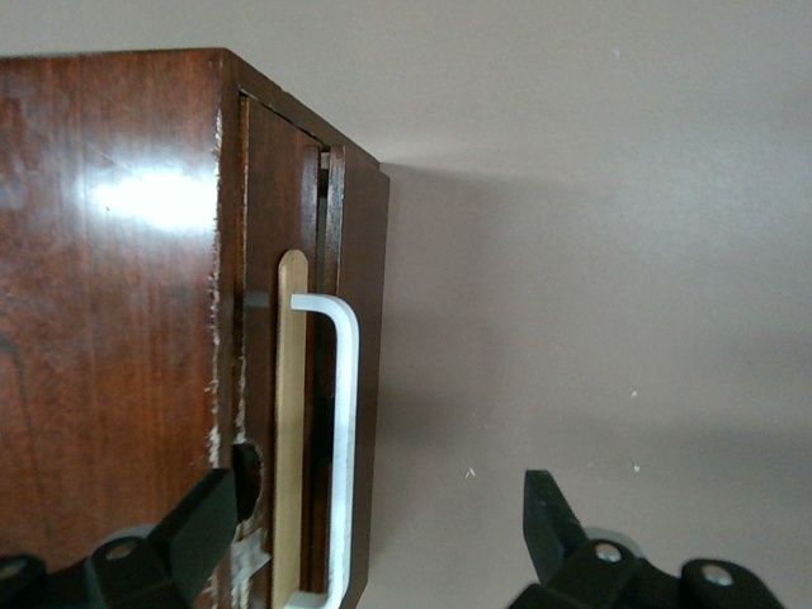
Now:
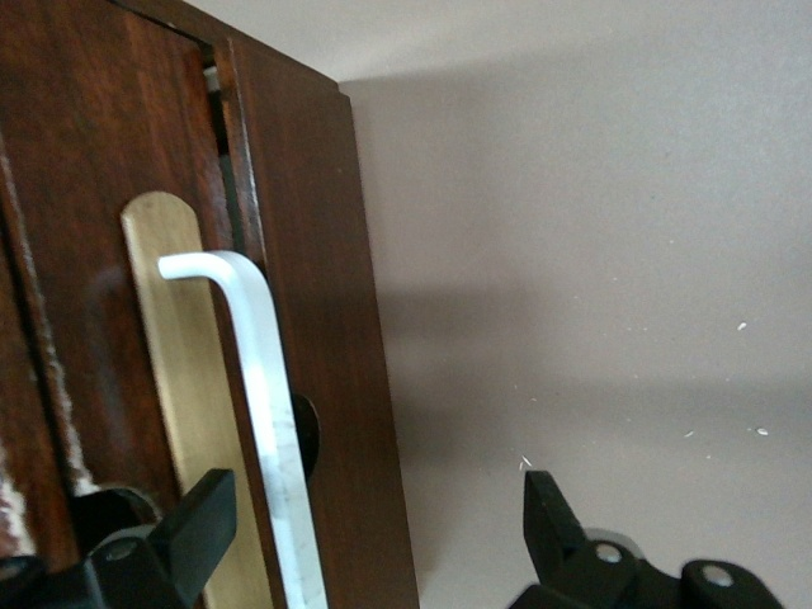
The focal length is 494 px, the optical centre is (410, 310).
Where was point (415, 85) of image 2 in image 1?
[440, 179]
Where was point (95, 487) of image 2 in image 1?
[244, 440]
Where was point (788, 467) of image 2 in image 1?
[648, 494]
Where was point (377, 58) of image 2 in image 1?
[415, 152]
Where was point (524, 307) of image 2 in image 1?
[490, 356]
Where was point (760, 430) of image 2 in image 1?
[635, 467]
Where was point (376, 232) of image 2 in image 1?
[388, 279]
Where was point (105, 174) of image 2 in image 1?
[276, 237]
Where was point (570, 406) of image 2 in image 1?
[510, 434]
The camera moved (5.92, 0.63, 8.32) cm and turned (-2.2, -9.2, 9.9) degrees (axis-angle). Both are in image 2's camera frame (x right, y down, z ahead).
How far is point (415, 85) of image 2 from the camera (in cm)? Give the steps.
In image 1: (440, 179)
Lens distortion: small
With the camera's turn undone = (440, 179) rotated by (2.2, 9.2, -9.9) degrees = (496, 145)
Disparity in x = 496 - 415 = 81 px
Pixels from centre = 496 - 410 = 86 px
Depth = (focal length * move right - pixels from centre * move ahead) / disparity = (494 * 5.92 - 86 * 8.32) / 81 = (2924.48 - 715.52) / 81 = 2208.96 / 81 = 27.3 cm
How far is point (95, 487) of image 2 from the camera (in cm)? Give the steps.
In image 1: (244, 440)
Lens distortion: small
With the camera's turn undone = (244, 440) rotated by (2.2, 9.2, -9.9) degrees = (351, 434)
Disparity in x = 351 - 95 = 256 px
Pixels from centre = 351 - 410 = -59 px
Depth = (focal length * move right - pixels from centre * move ahead) / disparity = (494 * 5.92 - (-59) * 8.32) / 256 = (2924.48 - (-490.88)) / 256 = 3415.36 / 256 = 13.3 cm
